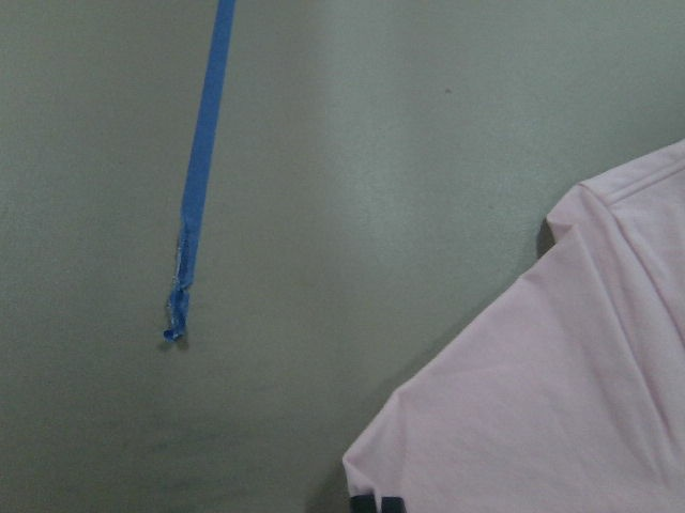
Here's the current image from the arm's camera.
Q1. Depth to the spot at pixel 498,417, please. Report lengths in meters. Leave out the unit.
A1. 0.19

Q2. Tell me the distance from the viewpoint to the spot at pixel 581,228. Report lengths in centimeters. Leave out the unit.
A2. 23

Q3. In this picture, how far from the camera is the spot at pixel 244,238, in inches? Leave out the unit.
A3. 9

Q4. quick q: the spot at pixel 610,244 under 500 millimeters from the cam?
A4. Yes

